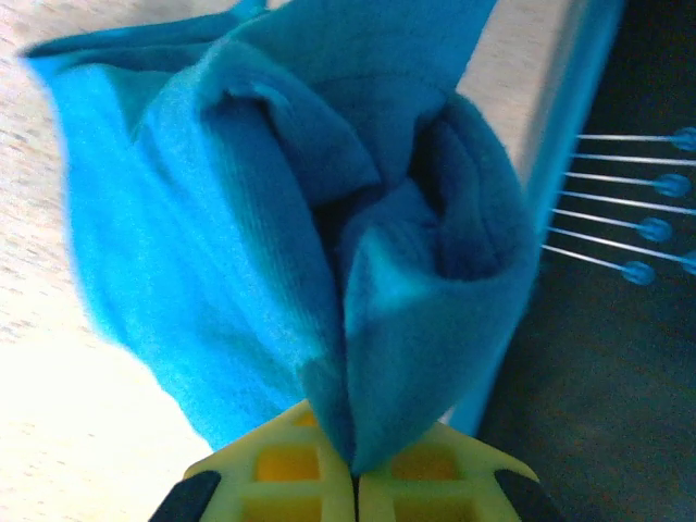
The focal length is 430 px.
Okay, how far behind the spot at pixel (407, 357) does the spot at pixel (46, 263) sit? Around 0.165 m, I think.
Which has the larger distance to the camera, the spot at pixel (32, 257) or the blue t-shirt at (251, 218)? Probably the spot at pixel (32, 257).
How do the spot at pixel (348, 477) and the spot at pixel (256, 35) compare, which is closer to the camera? The spot at pixel (348, 477) is nearer.
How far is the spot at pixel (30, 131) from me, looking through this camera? Its depth is about 0.218 m.
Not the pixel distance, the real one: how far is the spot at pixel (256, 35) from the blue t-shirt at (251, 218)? Straight line: 0.044 m.
